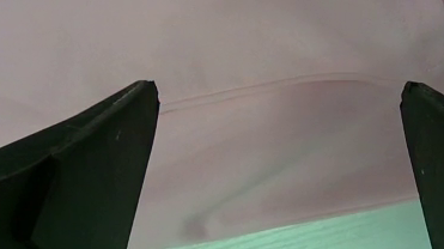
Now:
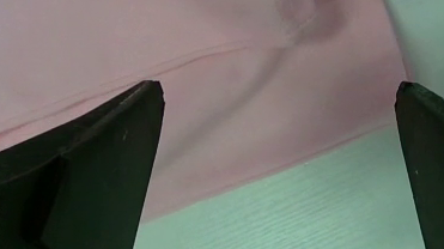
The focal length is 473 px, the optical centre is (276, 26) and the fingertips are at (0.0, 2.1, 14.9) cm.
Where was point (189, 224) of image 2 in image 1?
[266, 248]
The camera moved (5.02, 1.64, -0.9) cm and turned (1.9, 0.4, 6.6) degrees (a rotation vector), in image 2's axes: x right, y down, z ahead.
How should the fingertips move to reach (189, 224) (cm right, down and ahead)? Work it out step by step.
Match in image 1: (266, 248)
Lens distortion: small
Without the rotation = (266, 248) rotated by (-1.9, -0.4, -6.6) degrees = (289, 267)
Disparity in x = 289 - 189 = 100 px
Pixels from centre = 289 - 276 = 13 px
Depth = (focal length * move right - pixels from centre * move ahead) / disparity = (473 * 5.02 - 13 * (-0.9)) / 100 = (2374.46 - (-11.7)) / 100 = 2386.16 / 100 = 23.9 cm
Right of the camera = (x - centre x) * depth / focal length = (189 - 276) * 23.9 / 473 = -4.4 cm
Down from the camera = (y - centre y) * depth / focal length = (224 - 26) * 23.9 / 473 = 10.0 cm
From the fingertips = (right, down, depth) - fingertips = (-4.4, 10.0, 23.9) - (0.0, 2.1, 14.9) = (-4.4, 7.9, 9.0) cm
Is that point where the fingertips would close? no
